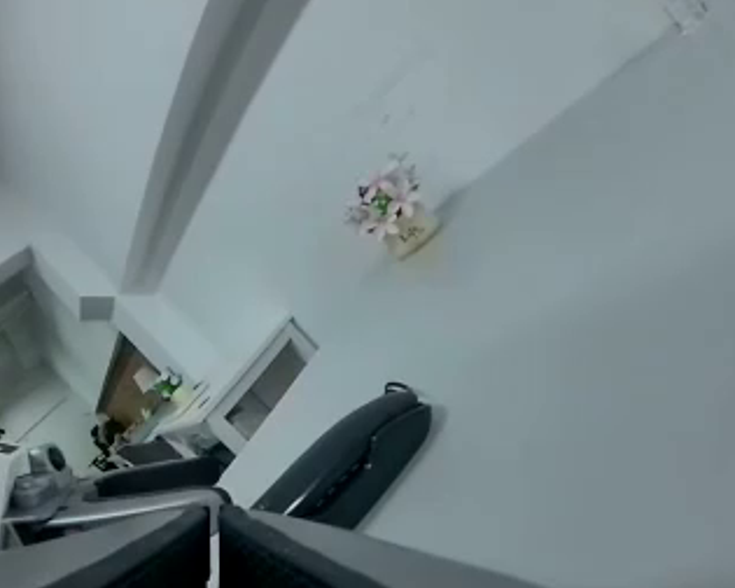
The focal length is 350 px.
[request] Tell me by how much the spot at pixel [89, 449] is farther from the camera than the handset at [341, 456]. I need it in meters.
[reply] 3.30 m.
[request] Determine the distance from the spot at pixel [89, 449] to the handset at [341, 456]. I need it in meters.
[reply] 5.36 m.
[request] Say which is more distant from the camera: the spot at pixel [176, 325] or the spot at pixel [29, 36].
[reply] The spot at pixel [176, 325].
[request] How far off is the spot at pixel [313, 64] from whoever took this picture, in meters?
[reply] 0.80 m.
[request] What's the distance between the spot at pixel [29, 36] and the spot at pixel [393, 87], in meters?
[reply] 1.26 m.
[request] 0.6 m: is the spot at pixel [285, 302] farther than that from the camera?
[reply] Yep.
